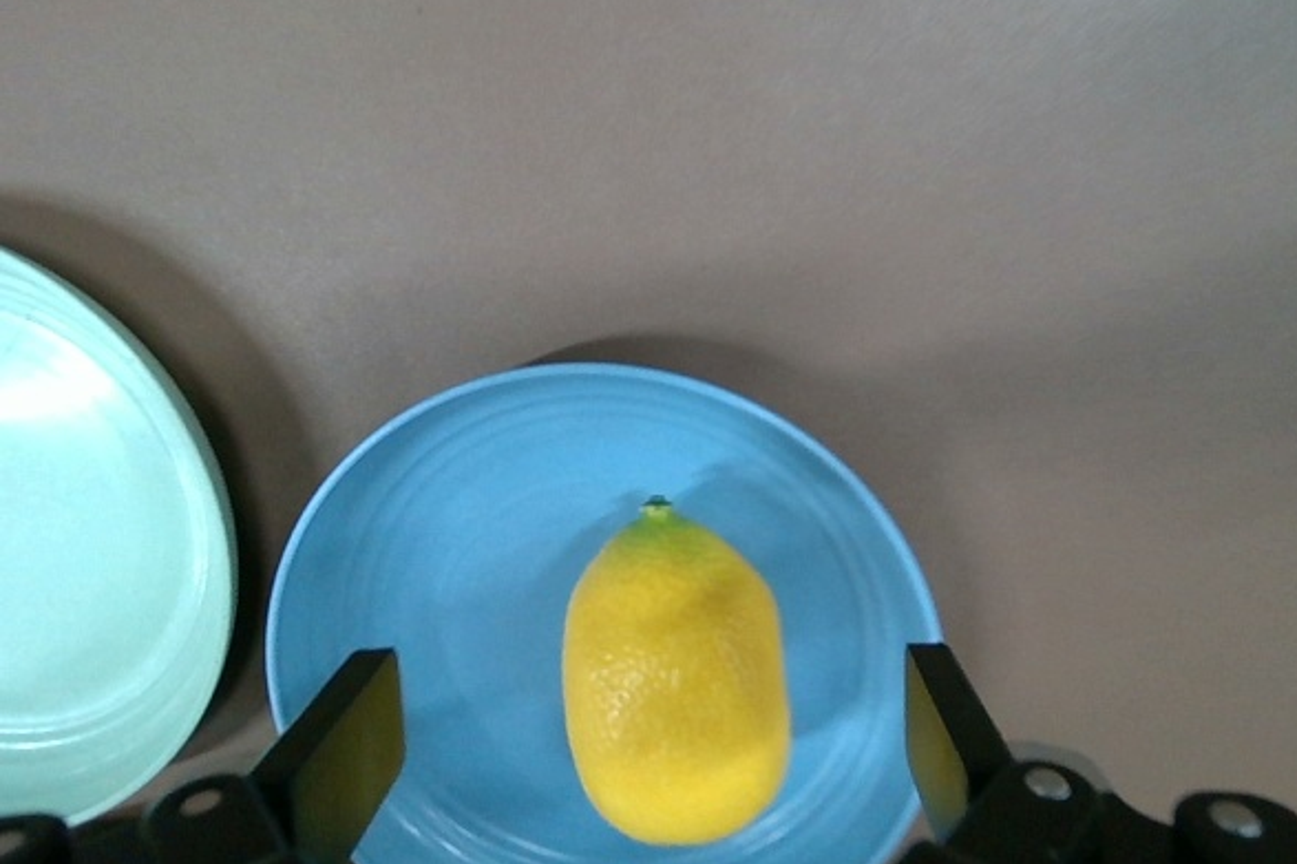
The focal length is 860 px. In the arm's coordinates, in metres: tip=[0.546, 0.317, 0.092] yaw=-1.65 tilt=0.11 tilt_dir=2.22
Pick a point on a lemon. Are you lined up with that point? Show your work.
Lemon: at (675, 697)
Spot straight below the gripper: (685, 537)
Error right in the image: about -0.001 m
Error up in the image: about -0.029 m
Image right, in the arm's axes = (cos(yaw), sin(yaw)) = (cos(-1.65), sin(-1.65)) = (-0.079, -0.997)
Image up, in the arm's axes = (-sin(yaw), cos(yaw)) = (0.997, -0.079)
Move = error right * image right + error up * image up = -0.001 * (-0.079, -0.997) + (-0.029) * (0.997, -0.079) = (-0.029, 0.003) m
Goal = tip + move = (0.546, 0.317) + (-0.029, 0.003) = (0.517, 0.320) m
Distance to move = sqrt((-0.029)^2 + 0.003^2) = 0.029 m
Lined up (within 0.02 m)? 0.029 >= 0.02, so no
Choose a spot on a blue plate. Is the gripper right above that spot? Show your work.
Blue plate: at (443, 542)
Spot straight below the gripper: (685, 537)
Error right in the image: about -0.073 m
Error up in the image: about -0.013 m
Image right, in the arm's axes = (cos(yaw), sin(yaw)) = (cos(-1.65), sin(-1.65)) = (-0.079, -0.997)
Image up, in the arm's axes = (-sin(yaw), cos(yaw)) = (0.997, -0.079)
Move = error right * image right + error up * image up = -0.073 * (-0.079, -0.997) + (-0.013) * (0.997, -0.079) = (-0.007, 0.074) m
Goal = tip + move = (0.546, 0.317) + (-0.007, 0.074) = (0.539, 0.391) m
Distance to move = sqrt((-0.007)^2 + 0.074^2) = 0.074 m
Lined up (within 0.02 m)? 0.074 >= 0.02, so no
